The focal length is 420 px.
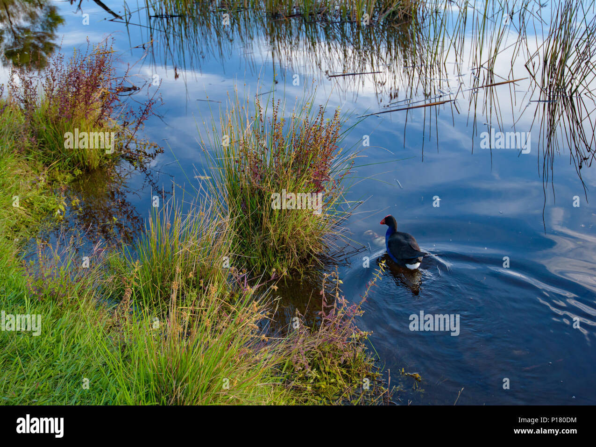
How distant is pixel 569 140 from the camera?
21.0 feet

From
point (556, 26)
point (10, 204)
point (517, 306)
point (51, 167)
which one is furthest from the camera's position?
point (556, 26)

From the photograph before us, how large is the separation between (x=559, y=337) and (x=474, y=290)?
81 centimetres

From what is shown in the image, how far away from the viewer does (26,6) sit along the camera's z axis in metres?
11.7

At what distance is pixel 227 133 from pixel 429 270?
2.64m

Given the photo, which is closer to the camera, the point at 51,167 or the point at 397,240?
the point at 397,240

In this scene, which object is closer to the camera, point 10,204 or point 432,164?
point 10,204

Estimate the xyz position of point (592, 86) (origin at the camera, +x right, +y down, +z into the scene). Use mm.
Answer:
(5065, -2357, 7243)

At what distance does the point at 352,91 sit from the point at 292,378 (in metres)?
5.89

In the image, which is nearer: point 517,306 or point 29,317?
point 29,317

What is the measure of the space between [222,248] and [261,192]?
865 millimetres

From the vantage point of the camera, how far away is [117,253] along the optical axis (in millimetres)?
4135

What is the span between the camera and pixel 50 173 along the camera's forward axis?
226 inches

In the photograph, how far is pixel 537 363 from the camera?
3.43 metres

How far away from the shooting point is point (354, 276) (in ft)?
14.5

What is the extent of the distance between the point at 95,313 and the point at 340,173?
3.24 m

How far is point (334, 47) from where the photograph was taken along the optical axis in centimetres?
939

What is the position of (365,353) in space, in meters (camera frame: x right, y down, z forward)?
(0.56, 1.08, 3.49)

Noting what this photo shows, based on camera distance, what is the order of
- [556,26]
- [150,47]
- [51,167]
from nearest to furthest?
[51,167] → [556,26] → [150,47]

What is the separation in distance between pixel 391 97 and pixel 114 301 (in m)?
5.93

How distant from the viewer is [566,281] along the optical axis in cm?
419

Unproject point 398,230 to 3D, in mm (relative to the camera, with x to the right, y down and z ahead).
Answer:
(1209, 90, 5043)

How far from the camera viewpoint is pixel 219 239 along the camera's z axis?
3908mm
